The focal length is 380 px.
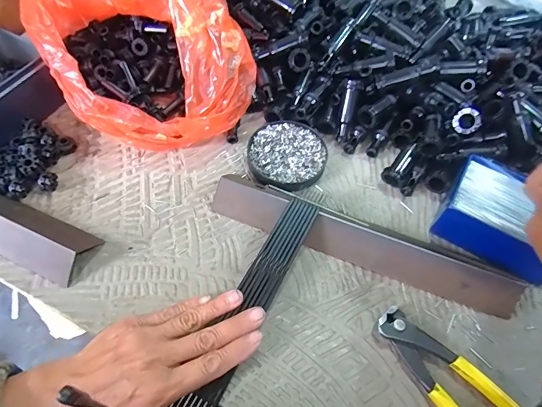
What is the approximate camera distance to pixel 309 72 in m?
0.442

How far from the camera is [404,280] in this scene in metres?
0.343

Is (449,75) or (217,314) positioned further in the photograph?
(449,75)

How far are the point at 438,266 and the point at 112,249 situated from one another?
0.291 metres

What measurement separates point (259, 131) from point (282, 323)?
20.2 centimetres

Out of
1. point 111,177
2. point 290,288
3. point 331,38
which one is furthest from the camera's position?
point 331,38

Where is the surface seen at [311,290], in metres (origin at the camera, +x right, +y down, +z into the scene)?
(0.036, 0.077, 0.334)

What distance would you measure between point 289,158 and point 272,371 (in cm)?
21.2

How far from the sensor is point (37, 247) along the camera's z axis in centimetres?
31.8

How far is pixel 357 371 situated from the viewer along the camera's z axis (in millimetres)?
300

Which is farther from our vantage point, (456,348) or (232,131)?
(232,131)

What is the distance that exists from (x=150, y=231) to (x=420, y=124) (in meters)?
0.304

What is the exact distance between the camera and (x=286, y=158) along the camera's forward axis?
0.407 m

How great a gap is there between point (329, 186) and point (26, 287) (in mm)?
296

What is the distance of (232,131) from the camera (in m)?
0.413

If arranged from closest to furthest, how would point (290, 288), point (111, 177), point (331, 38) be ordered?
point (290, 288) → point (111, 177) → point (331, 38)

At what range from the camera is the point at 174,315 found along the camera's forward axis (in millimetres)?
301

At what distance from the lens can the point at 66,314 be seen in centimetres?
31.2

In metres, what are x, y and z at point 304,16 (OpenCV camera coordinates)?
(0.041, -0.226, 0.459)

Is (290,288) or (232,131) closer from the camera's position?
(290,288)

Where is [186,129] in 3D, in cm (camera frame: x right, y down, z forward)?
(-8.4, -7.4, 37.7)

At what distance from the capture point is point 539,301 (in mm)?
344

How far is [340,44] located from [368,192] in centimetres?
17.5
